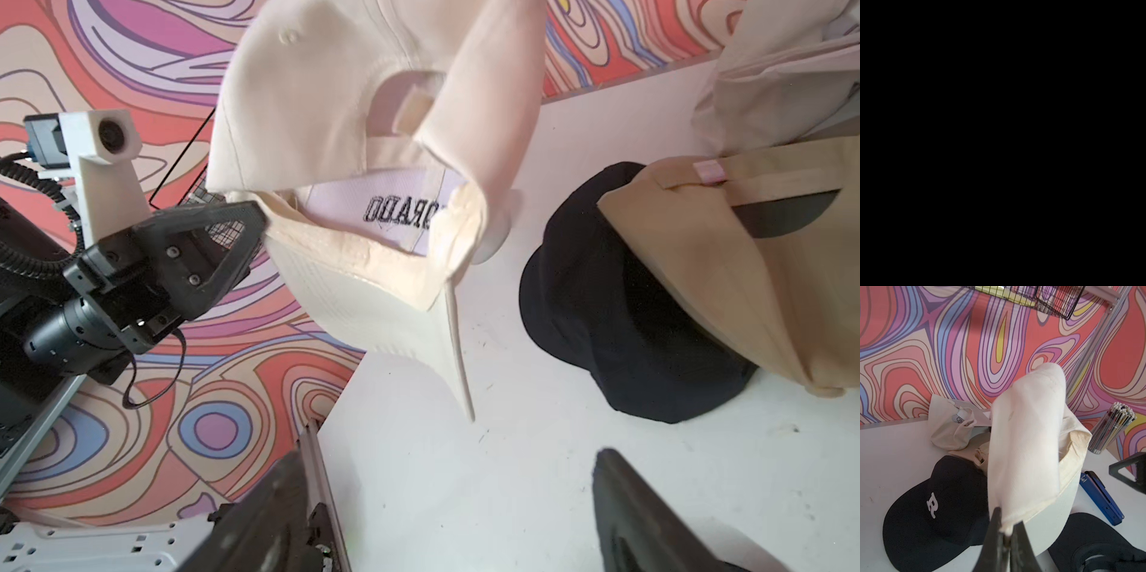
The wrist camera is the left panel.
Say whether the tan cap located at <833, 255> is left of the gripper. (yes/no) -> No
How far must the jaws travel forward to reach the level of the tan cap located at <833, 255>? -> 15.9 centimeters or so.
